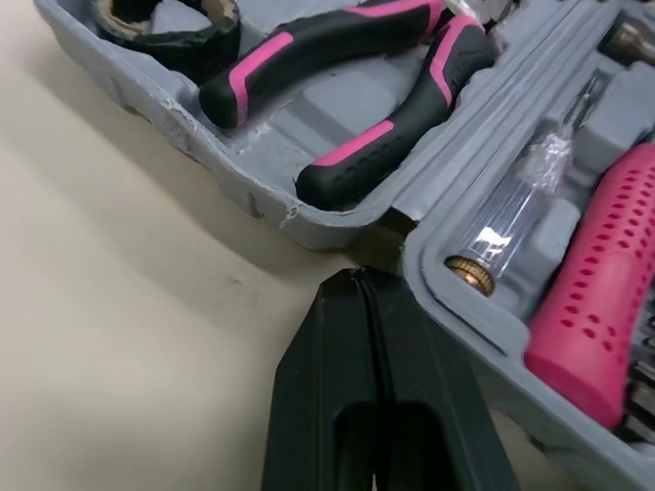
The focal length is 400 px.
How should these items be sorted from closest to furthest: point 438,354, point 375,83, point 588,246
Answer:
point 438,354
point 588,246
point 375,83

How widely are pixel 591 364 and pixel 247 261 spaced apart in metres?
0.079

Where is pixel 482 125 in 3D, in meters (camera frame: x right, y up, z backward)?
(0.042, 0.032, -0.108)

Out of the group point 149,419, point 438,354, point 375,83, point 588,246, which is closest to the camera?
point 438,354

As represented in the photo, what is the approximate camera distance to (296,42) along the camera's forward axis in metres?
0.108

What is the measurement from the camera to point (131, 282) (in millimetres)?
96

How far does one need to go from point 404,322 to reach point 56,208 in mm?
91

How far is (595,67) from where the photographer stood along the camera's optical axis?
145 millimetres

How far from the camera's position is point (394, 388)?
0.188ft

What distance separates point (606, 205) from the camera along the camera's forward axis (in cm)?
11.4

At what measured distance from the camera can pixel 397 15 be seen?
12.8 centimetres

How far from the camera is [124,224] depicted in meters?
0.102

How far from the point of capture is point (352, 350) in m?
0.062

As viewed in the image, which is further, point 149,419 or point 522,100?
point 522,100

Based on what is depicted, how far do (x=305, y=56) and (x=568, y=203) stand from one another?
0.085 metres

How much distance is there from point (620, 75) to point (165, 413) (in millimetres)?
184

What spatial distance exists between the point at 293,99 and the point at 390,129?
3.1 cm

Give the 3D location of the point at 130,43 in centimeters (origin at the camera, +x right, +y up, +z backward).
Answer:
(-5.0, 5.0, -10.0)

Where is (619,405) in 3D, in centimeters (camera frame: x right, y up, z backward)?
(5.6, -3.1, -7.5)

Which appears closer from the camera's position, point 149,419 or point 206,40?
point 149,419

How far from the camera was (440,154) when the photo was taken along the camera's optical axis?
9.8cm

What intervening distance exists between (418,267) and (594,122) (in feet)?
0.301

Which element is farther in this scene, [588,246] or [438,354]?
[588,246]
